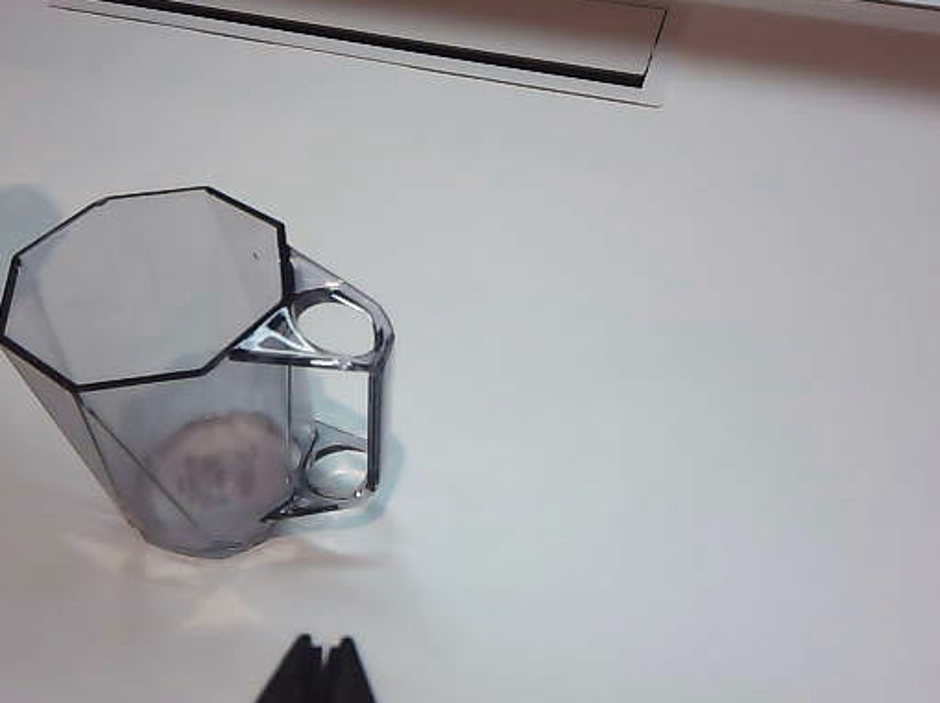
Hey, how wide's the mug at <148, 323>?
Approximately 8.9 cm.
